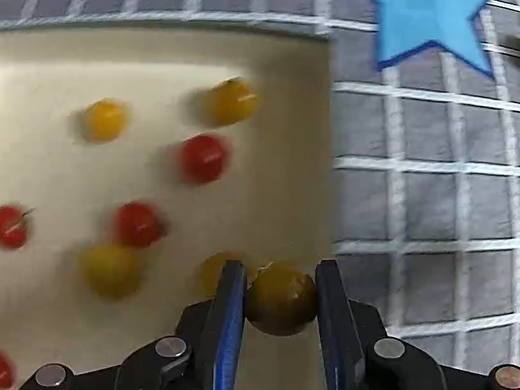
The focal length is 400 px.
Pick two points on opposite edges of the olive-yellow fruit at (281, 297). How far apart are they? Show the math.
Real span ≈ 2.2 cm
Edge pixels: (281, 261), (281, 336)
Span in pixels = 336 - 261 = 75 px
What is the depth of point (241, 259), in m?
0.178
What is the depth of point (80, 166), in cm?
18.3
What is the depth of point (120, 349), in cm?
16.0
